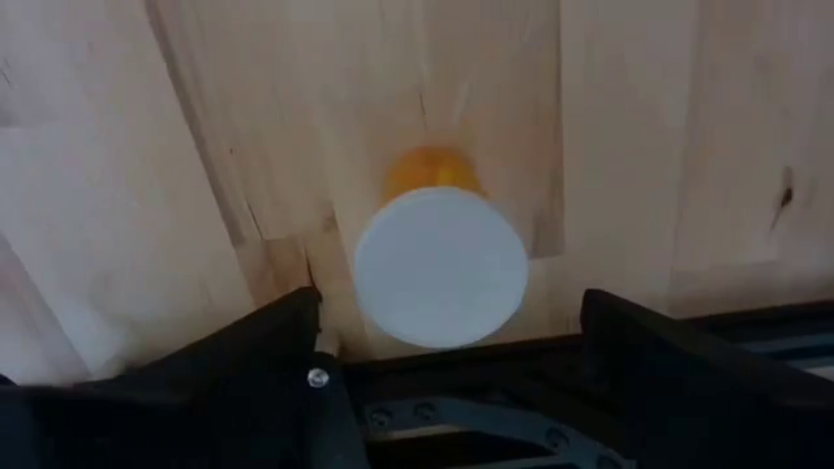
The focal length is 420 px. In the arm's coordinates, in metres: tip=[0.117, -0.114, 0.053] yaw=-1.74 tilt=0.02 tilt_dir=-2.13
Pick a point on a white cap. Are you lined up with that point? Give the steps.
White cap: pixel (441, 266)
Where the gripper would land: (455, 294)
Offset right in the image ≈ -0.004 m
Offset up in the image ≈ 0.008 m
Image right, in the arm's axes = (cos(yaw), sin(yaw)) = (cos(-1.74), sin(-1.74)) = (-0.168, -0.986)
Image up, in the arm's axes = (-sin(yaw), cos(yaw)) = (0.986, -0.168)
Move = offset right × image right + offset up × image up = -0.004 × (-0.168, -0.986) + 0.008 × (0.986, -0.168) = (0.009, 0.003) m
New position = tip + move = (0.117, -0.114) + (0.009, 0.003) = (0.126, -0.111) m
Distance to move = √(0.009² + 0.003²) = 0.009 m
Lined up (within 0.02 m)? 0.009 < 0.02, so yes
